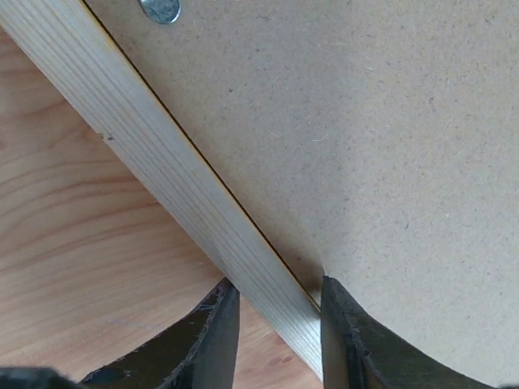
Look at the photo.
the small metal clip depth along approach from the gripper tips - 2.8cm
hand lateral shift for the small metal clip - 2.6cm left
